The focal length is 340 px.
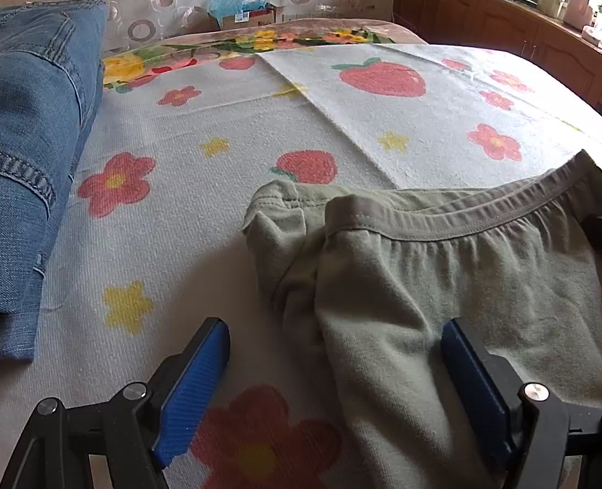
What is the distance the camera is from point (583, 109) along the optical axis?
0.25m

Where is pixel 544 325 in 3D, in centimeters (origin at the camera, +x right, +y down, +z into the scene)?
(9.5, 3.3, 10.5)

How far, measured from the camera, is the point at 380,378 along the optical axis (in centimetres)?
8.8

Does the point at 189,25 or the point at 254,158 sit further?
the point at 189,25

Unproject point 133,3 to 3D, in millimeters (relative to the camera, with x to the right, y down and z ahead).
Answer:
(-890, -1203, 1236)

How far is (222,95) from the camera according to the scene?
0.22 m

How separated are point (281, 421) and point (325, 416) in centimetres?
1.4

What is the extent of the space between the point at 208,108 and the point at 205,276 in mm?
129

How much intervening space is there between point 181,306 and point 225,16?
1706 millimetres

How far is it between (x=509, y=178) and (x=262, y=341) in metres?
0.16

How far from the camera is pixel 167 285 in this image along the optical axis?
0.13 metres

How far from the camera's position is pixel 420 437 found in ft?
0.25

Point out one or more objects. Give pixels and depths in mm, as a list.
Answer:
- bed [425, 114]: 205 mm
- wooden cabinet [533, 33]: 921 mm
- green pants [452, 288]: 115 mm

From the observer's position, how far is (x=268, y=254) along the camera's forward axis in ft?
0.39

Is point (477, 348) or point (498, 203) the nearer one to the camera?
point (477, 348)

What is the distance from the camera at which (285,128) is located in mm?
190

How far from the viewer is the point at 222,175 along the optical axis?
0.543 feet

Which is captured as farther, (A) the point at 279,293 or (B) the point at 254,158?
(B) the point at 254,158
